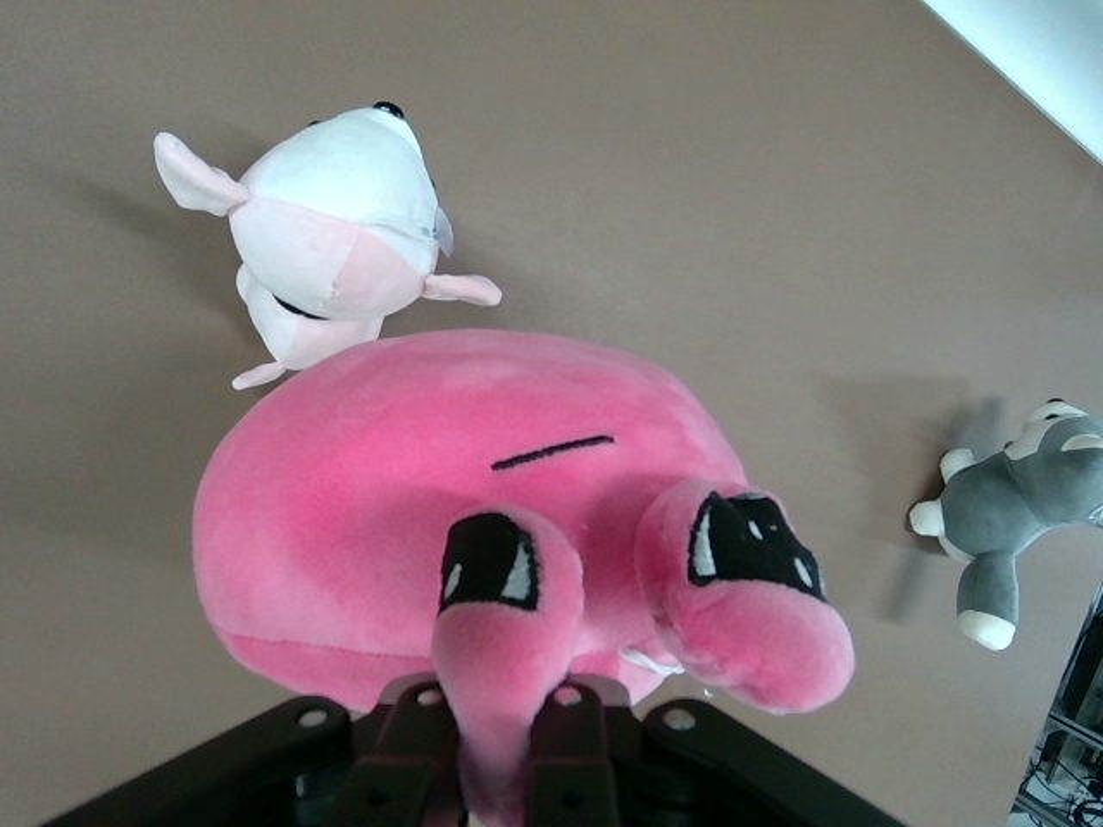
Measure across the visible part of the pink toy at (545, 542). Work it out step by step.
Actual span ≈ 14.4 cm
Endpoints: (242, 661), (740, 467)
Apparent span = sqrt((740 - 242)^2 + (661 - 467)^2) = 534 px
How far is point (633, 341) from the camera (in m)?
0.567
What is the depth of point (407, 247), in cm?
33.3
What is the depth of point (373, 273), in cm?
32.8
